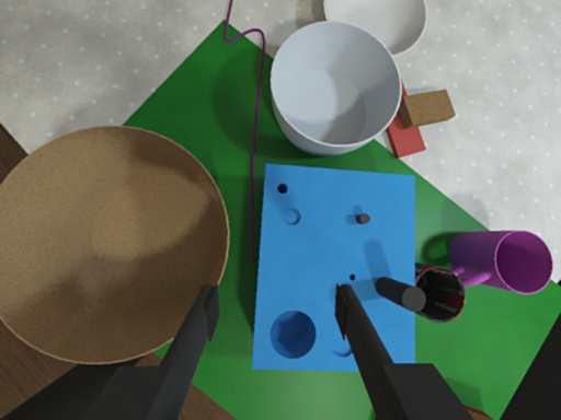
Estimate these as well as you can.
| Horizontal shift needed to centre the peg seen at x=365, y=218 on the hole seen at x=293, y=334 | 14 cm |
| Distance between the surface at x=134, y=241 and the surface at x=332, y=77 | 35 cm |
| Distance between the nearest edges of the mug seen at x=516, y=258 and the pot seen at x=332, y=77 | 18 cm |
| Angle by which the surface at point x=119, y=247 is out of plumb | 90 degrees |
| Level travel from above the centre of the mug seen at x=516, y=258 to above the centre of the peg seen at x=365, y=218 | 20 cm |
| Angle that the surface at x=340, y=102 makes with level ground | 0 degrees |
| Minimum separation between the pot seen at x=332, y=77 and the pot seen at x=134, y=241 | 10 cm |
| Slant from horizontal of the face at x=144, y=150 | 79 degrees |
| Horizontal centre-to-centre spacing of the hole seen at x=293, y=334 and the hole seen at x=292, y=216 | 12 cm |
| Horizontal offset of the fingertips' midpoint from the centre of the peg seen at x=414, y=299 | 12 cm |
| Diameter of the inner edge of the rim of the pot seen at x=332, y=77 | 15 cm |
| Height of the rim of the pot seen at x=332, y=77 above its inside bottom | 7 cm |
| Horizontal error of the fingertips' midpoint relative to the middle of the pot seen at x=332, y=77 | 23 cm |
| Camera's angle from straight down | 7 degrees |
